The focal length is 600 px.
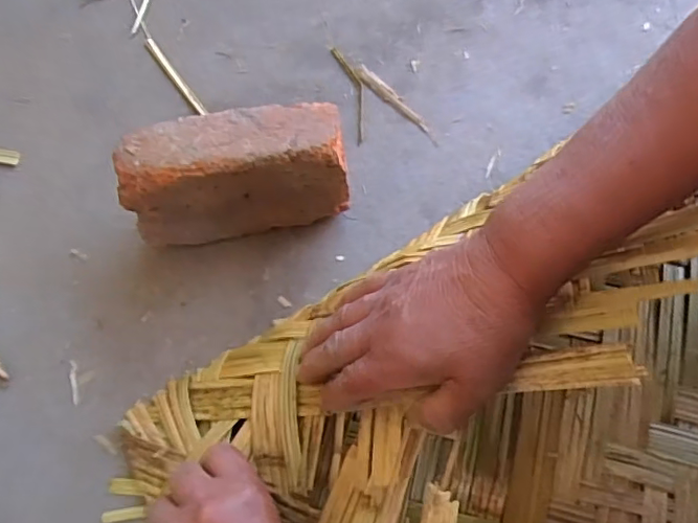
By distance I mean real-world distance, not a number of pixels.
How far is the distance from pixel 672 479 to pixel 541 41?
37.1 centimetres

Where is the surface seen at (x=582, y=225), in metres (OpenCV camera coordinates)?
(0.108, -0.017, 0.276)

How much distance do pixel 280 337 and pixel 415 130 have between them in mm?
214

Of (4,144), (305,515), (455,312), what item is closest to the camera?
(455,312)

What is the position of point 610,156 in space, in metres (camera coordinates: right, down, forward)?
(0.118, -0.047, 0.268)

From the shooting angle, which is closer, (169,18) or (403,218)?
(403,218)

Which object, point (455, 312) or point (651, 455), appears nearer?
point (455, 312)

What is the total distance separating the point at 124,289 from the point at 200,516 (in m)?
0.217

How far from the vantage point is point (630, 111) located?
26.6cm

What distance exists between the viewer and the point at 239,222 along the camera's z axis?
45.5 centimetres

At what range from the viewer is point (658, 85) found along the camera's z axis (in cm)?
26.1

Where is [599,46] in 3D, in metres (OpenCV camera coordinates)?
(0.221, -0.190, 0.527)

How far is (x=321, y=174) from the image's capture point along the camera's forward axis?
40.7cm

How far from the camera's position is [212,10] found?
1.841 ft

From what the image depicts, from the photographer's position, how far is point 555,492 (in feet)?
1.337

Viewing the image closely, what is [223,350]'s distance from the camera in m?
0.452

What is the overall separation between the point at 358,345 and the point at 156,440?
0.581 ft

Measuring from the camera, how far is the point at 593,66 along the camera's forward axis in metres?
0.520

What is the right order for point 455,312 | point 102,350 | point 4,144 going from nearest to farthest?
point 455,312 < point 102,350 < point 4,144

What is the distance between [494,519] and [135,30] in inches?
20.14

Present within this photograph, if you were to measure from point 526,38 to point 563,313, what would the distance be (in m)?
0.310

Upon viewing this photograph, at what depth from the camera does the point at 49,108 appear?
1.729 ft

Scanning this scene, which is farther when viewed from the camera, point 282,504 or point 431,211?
point 431,211
